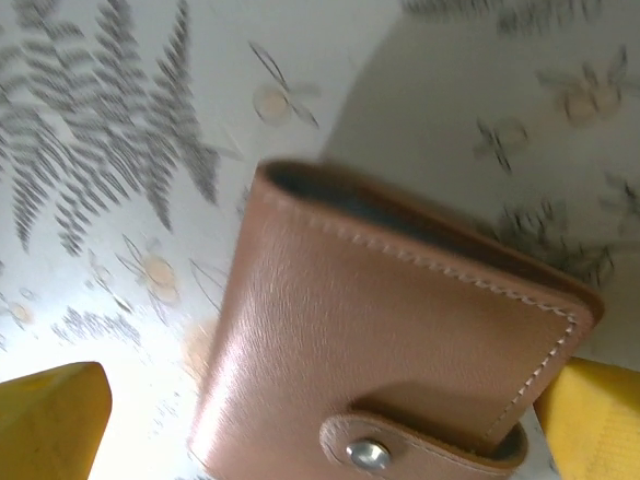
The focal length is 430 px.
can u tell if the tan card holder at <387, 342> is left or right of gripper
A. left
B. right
B
